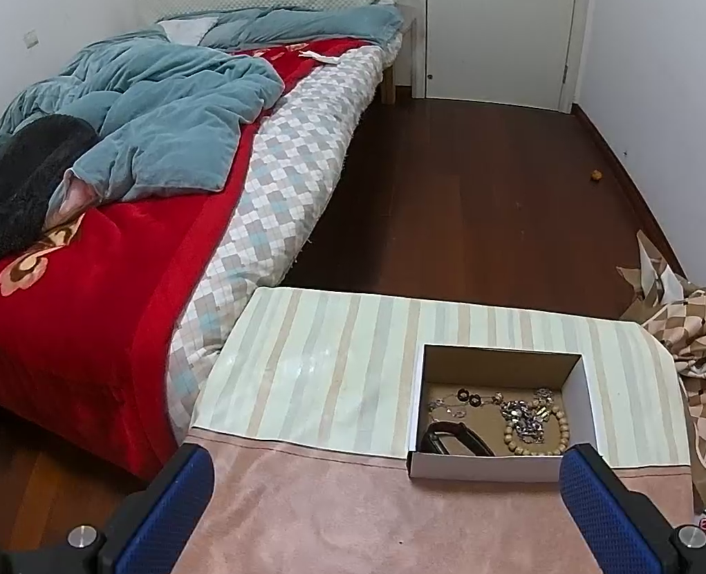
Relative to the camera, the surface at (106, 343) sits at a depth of 0.479 m.
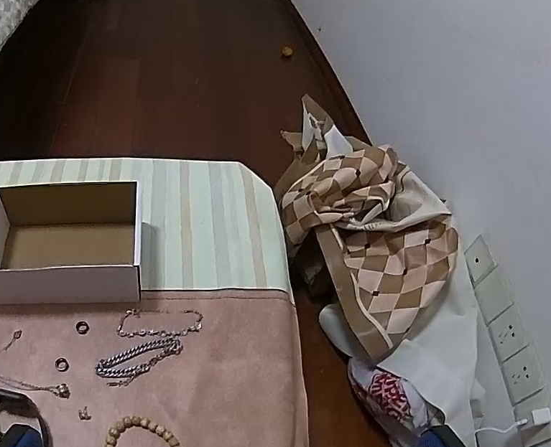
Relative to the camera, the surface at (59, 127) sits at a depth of 1.269 m.
